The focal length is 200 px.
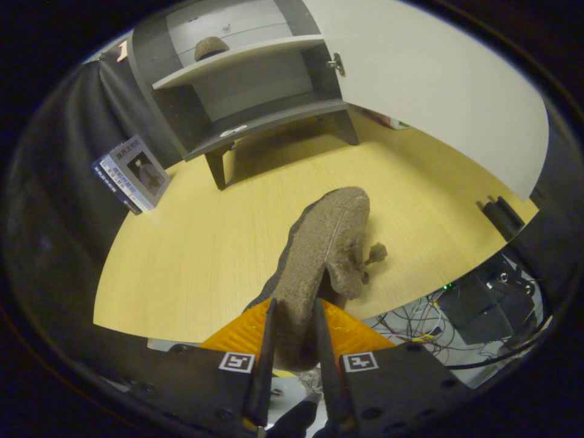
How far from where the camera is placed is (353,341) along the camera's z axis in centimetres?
7.9

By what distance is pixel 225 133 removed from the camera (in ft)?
1.088

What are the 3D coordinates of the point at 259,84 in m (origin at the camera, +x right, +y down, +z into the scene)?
(-0.100, -0.452, 0.452)

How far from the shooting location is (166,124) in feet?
0.867

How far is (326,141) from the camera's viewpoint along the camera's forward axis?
17.05 inches

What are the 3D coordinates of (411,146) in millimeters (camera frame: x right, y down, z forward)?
(251, -180, 344)

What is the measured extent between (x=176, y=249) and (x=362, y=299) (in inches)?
13.28

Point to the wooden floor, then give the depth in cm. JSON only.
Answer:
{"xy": [198, 255], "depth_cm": 30.9}

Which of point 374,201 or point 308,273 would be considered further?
point 374,201

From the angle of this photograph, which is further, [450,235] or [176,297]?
[176,297]

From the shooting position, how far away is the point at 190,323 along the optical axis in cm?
22.4

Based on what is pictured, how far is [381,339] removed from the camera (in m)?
0.077

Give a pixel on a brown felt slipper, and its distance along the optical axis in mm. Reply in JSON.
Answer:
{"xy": [326, 249], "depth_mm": 144}

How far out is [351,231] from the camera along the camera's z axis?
153 millimetres

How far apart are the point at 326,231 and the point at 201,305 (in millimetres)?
225

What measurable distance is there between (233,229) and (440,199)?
339mm

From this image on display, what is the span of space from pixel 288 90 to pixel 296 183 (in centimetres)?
39.1

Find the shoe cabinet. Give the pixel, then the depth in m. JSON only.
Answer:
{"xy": [253, 91], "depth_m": 0.465}

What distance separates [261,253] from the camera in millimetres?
276

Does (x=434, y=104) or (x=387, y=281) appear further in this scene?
(x=387, y=281)
